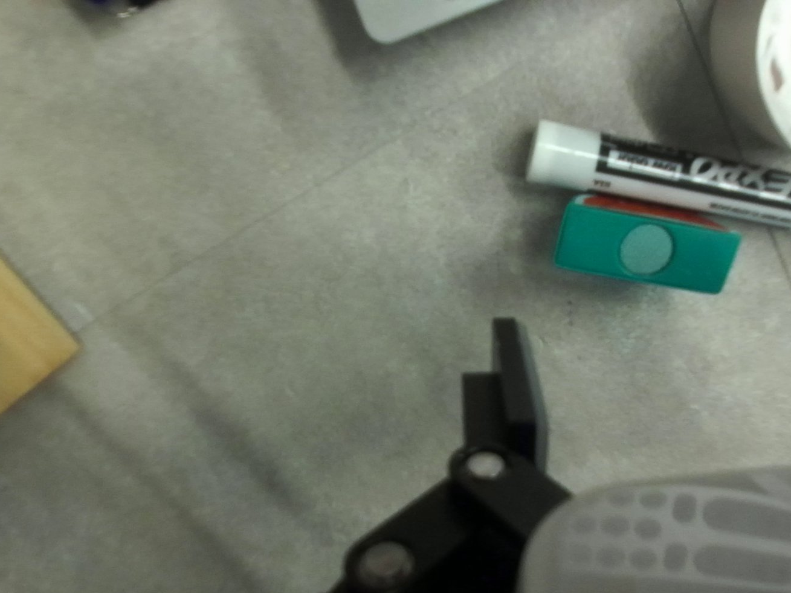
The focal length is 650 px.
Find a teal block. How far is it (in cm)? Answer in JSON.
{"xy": [646, 244], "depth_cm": 19.1}
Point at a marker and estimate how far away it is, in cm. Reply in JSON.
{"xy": [689, 177], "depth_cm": 19.0}
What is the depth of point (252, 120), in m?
0.207
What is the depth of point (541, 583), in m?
0.073
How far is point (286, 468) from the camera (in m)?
0.267
